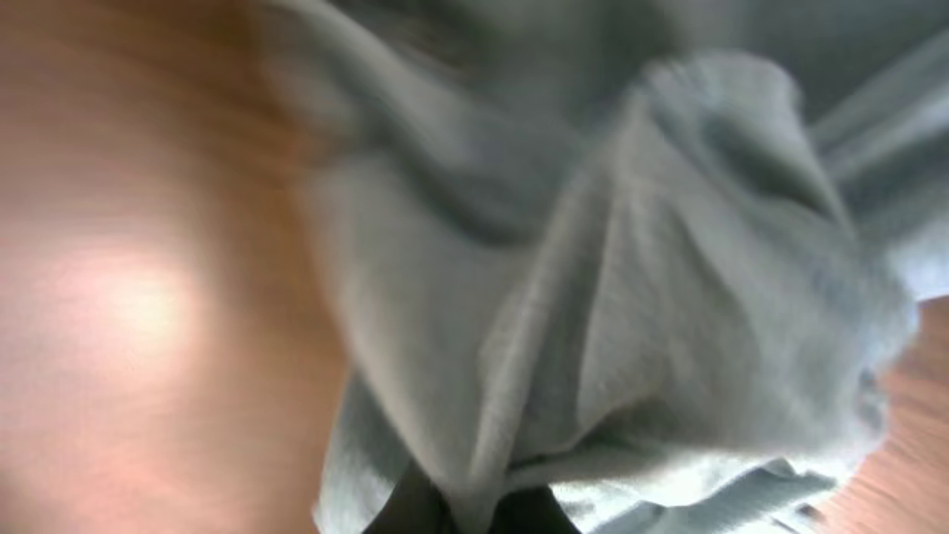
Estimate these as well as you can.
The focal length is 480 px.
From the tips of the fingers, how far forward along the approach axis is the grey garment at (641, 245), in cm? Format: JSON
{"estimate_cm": 6.3}

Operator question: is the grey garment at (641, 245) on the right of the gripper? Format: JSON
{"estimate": true}

